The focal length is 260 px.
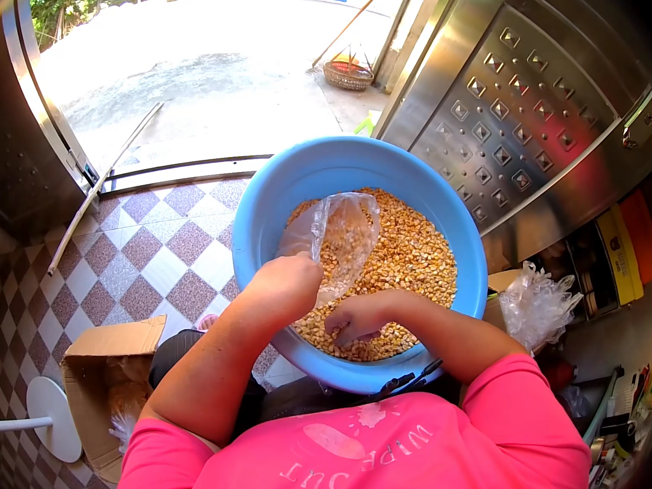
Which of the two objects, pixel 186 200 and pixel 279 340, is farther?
pixel 186 200

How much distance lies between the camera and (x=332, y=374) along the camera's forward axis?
0.293m

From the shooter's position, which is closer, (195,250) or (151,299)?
(151,299)

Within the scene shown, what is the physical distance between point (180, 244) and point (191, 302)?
0.214m

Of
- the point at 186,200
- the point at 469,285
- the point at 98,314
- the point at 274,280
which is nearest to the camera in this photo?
the point at 274,280

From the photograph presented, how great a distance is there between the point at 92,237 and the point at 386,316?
3.529 feet

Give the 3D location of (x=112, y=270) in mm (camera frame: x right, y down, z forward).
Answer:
(-764, 90, 686)

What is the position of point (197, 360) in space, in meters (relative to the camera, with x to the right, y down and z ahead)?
(-0.140, 0.128, 0.237)

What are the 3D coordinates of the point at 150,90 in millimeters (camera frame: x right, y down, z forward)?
(-1381, -1256, 1420)

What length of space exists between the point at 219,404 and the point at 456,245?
0.511m

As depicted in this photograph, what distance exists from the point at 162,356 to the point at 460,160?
887 mm

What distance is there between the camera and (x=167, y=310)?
27.68 inches

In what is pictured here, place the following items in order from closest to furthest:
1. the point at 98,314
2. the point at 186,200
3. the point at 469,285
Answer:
the point at 469,285 < the point at 98,314 < the point at 186,200

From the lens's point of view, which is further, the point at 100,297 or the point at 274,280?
the point at 100,297

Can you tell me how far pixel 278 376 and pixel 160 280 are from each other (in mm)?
507

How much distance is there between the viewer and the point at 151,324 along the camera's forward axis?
491 mm

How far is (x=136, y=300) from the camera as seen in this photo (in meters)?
0.679

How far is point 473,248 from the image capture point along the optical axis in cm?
46.1

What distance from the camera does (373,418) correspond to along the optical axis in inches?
8.67

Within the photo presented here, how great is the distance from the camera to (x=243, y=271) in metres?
0.319

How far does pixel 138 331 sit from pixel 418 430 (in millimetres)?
592

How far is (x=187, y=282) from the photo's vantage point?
0.761 m

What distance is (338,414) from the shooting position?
23.9 centimetres
